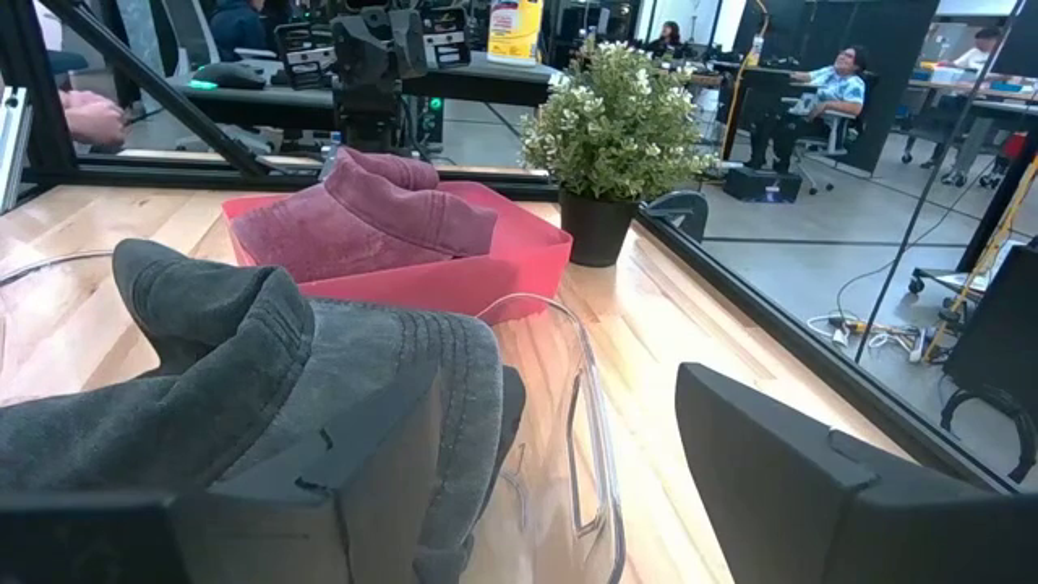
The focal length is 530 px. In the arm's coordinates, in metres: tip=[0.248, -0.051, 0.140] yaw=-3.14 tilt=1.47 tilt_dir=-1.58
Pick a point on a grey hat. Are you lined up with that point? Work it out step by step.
Grey hat: pixel (276, 357)
Going straight down, the gripper lands: below the image
Gap right in the image ~ -0.088 m
Gap up in the image ~ 0.061 m
Image right, in the arm's axes = (cos(yaw), sin(yaw)) = (cos(-3.14), sin(-3.14)) = (-1.000, -0.002)
Image up, in the arm's axes = (-sin(yaw), cos(yaw)) = (0.002, -1.000)
Move = gap right * image right + gap up * image up = -0.088 * (-1.000, -0.002) + 0.061 * (0.002, -1.000) = (0.088, -0.061) m
Goal = tip + move = (0.248, -0.051) + (0.088, -0.061) = (0.336, -0.112) m
Distance to move = sqrt(0.088**2 + (-0.061)**2) = 0.107 m
Lined up (within 0.02 m)? 0.107 >= 0.02, so no
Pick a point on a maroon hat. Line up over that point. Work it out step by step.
Maroon hat: pixel (354, 226)
Going straight down, the gripper lands: below the image
Gap right in the image ~ -0.125 m
Gap up in the image ~ 0.283 m
Image right, in the arm's axes = (cos(yaw), sin(yaw)) = (cos(-3.14), sin(-3.14)) = (-1.000, -0.002)
Image up, in the arm's axes = (-sin(yaw), cos(yaw)) = (0.002, -1.000)
Move = gap right * image right + gap up * image up = -0.125 * (-1.000, -0.002) + 0.283 * (0.002, -1.000) = (0.126, -0.283) m
Goal = tip + move = (0.248, -0.051) + (0.126, -0.283) = (0.374, -0.334) m
Distance to move = sqrt(0.126**2 + (-0.283)**2) = 0.310 m
Lined up before the move (within 0.02 m)? 0.310 >= 0.02, so no
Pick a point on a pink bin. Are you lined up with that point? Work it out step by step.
Pink bin: pixel (459, 284)
Going straight down, the gripper lands: below the image
Gap right in the image ~ -0.043 m
Gap up in the image ~ 0.274 m
Image right, in the arm's axes = (cos(yaw), sin(yaw)) = (cos(-3.14), sin(-3.14)) = (-1.000, -0.002)
Image up, in the arm's axes = (-sin(yaw), cos(yaw)) = (0.002, -1.000)
Move = gap right * image right + gap up * image up = -0.043 * (-1.000, -0.002) + 0.274 * (0.002, -1.000) = (0.044, -0.274) m
Goal = tip + move = (0.248, -0.051) + (0.044, -0.274) = (0.292, -0.325) m
Distance to move = sqrt(0.044**2 + (-0.274)**2) = 0.278 m
Lined up (within 0.02 m)? 0.278 >= 0.02, so no
